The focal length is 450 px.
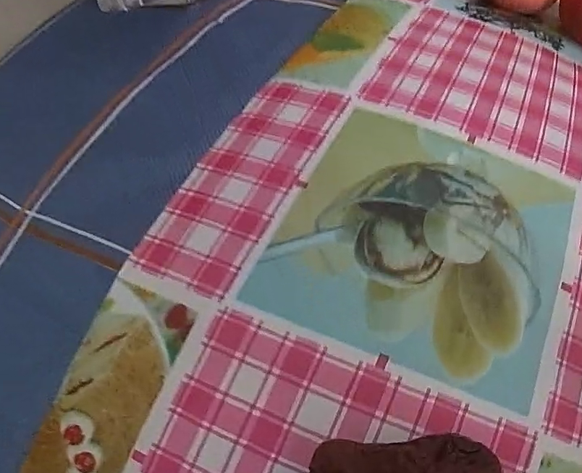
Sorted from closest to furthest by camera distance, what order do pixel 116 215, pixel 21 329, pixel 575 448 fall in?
pixel 575 448
pixel 21 329
pixel 116 215

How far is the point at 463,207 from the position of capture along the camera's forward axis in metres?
0.18

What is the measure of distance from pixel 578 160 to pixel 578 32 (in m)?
0.15

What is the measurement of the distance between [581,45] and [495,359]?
0.890 ft

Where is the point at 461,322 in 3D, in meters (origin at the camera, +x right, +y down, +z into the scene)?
(0.061, 0.030, 0.150)

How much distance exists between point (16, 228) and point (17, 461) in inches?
4.56

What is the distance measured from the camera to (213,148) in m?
0.21

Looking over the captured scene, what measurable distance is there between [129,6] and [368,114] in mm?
250

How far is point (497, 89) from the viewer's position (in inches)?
8.64

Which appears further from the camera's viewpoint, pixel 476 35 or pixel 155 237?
pixel 476 35

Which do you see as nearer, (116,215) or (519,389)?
(519,389)

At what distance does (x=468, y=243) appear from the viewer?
16.9 centimetres

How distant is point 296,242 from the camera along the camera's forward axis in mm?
175

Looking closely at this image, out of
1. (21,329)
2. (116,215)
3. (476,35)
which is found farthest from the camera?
(476,35)

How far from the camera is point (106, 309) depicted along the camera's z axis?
0.17 meters

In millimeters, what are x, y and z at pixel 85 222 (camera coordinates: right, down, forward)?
(-96, -11, 194)

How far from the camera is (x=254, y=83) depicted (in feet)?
0.77

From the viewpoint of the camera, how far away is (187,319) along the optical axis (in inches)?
6.31

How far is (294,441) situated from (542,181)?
0.16 meters

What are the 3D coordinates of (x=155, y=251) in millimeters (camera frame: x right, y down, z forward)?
(-56, 4, 179)

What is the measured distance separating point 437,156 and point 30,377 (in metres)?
0.20

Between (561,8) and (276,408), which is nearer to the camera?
(276,408)

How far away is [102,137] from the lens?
0.745 ft
